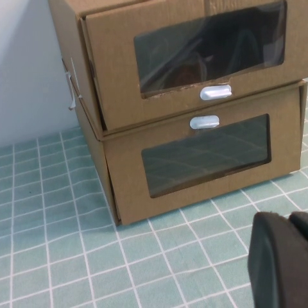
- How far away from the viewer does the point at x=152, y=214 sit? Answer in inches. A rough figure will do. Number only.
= 21
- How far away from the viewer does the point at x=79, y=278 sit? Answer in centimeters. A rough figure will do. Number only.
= 46
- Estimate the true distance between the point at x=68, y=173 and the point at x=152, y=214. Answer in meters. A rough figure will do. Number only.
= 0.19
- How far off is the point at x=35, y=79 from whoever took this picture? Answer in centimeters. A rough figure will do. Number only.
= 71
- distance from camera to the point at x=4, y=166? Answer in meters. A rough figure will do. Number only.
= 0.68
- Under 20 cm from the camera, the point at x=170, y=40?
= Nope.
